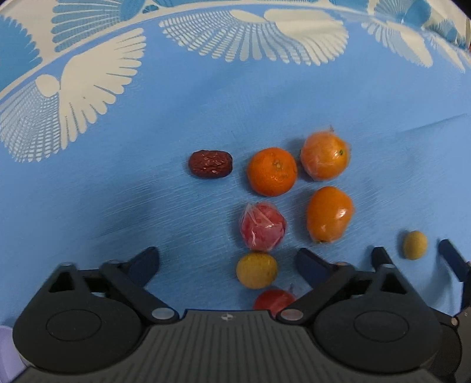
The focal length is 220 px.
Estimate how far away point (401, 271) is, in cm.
14.5
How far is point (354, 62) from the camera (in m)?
0.210
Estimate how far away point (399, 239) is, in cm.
15.3
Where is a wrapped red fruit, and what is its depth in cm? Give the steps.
Location: (263, 226)
Endpoints: (246, 208), (276, 245)
Size in the image = √((276 − 246)² + (245 − 208)²) = 48 px
True size ≈ 3.2 cm
Depth = focal length × true size / size in the image = 220 × 3.2 / 48 = 14.7 cm
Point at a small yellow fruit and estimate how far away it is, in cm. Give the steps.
Location: (257, 269)
Endpoints: (235, 271), (277, 271)
Size in the image = 277 − 235 = 42 px
True size ≈ 2.8 cm
Depth = focal length × true size / size in the image = 220 × 2.8 / 42 = 14.7 cm
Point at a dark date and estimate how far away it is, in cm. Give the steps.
Location: (210, 164)
Endpoints: (187, 164), (232, 164)
Size in the image = 232 − 187 = 45 px
True size ≈ 3.4 cm
Depth = focal length × true size / size in the image = 220 × 3.4 / 45 = 16.6 cm
